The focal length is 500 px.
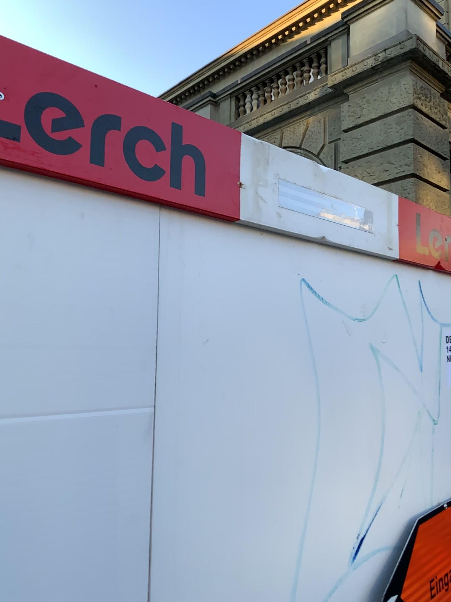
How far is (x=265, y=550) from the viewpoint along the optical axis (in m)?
0.83

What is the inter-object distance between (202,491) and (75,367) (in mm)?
283

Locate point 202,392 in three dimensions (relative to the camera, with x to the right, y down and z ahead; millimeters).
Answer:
(-34, 150, 764)

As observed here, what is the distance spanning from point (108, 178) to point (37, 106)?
12cm

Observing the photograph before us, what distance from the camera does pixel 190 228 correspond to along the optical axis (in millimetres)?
776

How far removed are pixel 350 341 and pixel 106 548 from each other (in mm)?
610

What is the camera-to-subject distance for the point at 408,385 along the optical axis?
119 cm

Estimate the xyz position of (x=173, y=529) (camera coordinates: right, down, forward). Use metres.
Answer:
(-0.07, 0.33, 0.71)

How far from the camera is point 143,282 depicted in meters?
0.70

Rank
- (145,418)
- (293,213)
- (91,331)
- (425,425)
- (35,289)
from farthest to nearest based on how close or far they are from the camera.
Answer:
(425,425) > (293,213) > (145,418) > (91,331) > (35,289)

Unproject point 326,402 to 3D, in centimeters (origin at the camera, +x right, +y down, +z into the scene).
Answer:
(19, 21, 95)

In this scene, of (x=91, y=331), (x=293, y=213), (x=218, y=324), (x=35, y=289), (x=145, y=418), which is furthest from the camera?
(x=293, y=213)

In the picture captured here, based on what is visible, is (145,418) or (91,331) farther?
(145,418)

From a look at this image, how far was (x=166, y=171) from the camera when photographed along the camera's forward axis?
2.37 feet

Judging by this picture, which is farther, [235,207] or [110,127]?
[235,207]

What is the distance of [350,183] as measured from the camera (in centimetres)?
106

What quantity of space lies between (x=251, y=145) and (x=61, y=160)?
0.35m

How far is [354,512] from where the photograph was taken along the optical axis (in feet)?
3.28

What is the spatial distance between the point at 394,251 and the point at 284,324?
389 millimetres

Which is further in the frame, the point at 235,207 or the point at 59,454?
the point at 235,207

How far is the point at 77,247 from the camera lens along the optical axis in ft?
2.10

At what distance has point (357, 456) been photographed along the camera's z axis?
1.01 metres

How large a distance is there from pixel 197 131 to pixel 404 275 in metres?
0.68
